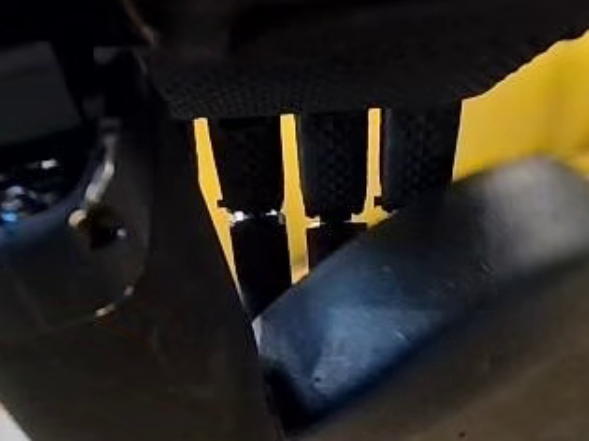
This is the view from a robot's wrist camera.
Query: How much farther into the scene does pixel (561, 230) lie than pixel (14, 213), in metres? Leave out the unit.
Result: 0.034
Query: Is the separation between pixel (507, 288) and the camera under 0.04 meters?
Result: no
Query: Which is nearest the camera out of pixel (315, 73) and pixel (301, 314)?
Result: pixel (315, 73)
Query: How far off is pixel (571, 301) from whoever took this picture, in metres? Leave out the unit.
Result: 0.084
